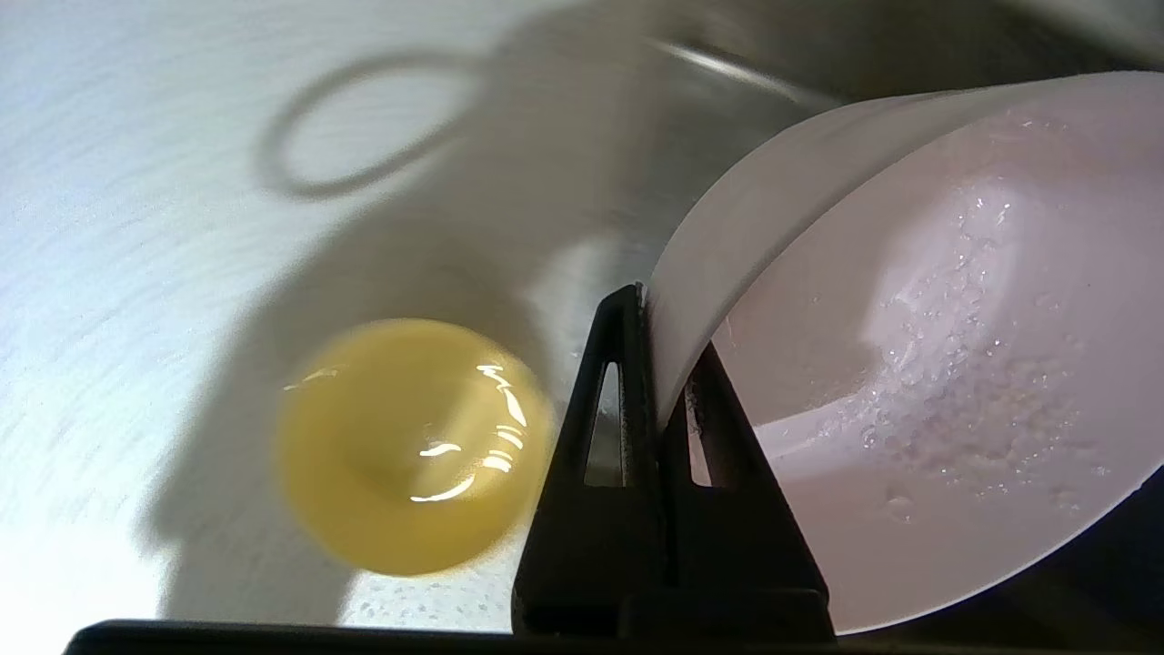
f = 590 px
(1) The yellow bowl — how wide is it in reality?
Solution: 12.8cm
